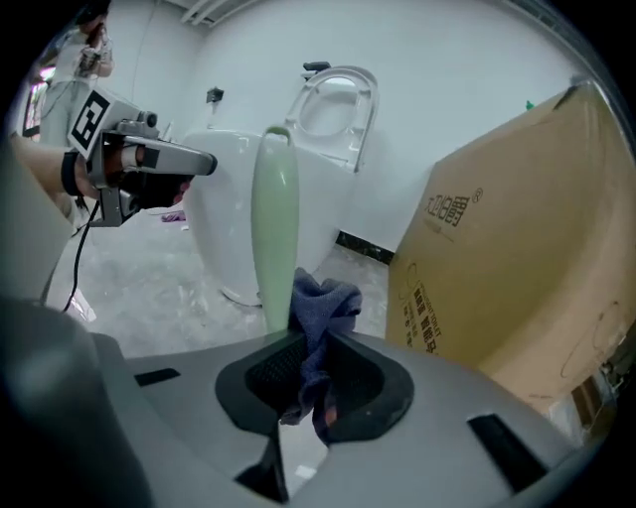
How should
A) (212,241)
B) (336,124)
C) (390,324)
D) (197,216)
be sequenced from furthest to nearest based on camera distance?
(336,124), (390,324), (212,241), (197,216)

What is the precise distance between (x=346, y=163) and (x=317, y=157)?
12.05 inches

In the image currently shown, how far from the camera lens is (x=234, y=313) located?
14.81 inches

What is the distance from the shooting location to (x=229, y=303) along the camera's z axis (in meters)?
0.40

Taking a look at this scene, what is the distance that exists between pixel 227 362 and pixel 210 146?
0.26 metres

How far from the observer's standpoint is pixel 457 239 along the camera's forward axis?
0.817 ft

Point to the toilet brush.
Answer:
(275, 223)

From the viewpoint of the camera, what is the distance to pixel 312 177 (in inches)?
11.37

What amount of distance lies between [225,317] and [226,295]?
76 millimetres

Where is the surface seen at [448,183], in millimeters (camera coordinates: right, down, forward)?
(399, -222, 352)

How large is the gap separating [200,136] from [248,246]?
209 millimetres

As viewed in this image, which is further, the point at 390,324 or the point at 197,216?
the point at 390,324

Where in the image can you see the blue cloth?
(318, 303)

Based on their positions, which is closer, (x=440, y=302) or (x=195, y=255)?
(x=440, y=302)

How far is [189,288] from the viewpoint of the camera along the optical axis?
389 mm

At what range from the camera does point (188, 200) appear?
21.9 centimetres

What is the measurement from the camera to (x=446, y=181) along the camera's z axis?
372 millimetres

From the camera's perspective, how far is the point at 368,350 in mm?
70

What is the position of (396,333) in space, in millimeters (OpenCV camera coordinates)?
(217, 225, 369)
